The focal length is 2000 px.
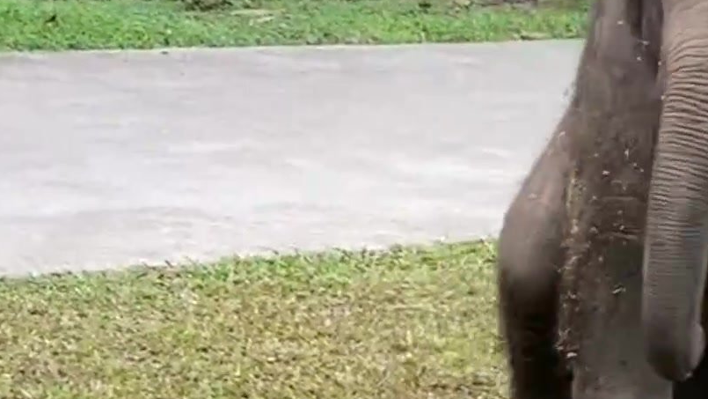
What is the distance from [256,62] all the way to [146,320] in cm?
388

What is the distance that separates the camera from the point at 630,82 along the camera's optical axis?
3188mm

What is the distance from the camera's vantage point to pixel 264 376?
4.48 meters

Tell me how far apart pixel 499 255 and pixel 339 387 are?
2.51ft

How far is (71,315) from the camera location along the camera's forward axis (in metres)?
4.96

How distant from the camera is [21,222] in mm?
5941

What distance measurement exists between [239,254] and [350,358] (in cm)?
112

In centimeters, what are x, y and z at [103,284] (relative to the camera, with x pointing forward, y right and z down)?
(524, -65, 22)

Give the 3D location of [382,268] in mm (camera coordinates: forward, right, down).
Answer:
(5508, 77, 188)

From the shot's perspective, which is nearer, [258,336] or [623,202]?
[623,202]

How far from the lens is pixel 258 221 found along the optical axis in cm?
603

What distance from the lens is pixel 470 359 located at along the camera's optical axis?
15.2ft

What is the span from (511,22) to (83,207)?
422cm

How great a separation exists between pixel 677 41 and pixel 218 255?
289cm

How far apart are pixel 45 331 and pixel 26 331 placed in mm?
43

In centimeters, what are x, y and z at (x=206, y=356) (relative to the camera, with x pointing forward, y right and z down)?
(465, -34, 36)

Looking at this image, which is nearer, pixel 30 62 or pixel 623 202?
pixel 623 202

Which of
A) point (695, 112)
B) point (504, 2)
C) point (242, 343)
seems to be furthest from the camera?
point (504, 2)

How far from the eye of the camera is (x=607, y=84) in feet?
10.6

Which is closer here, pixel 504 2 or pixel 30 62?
pixel 30 62

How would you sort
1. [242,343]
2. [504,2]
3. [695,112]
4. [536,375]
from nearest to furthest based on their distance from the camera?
[695,112]
[536,375]
[242,343]
[504,2]

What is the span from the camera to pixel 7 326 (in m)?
4.86

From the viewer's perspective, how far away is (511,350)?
3.84 m
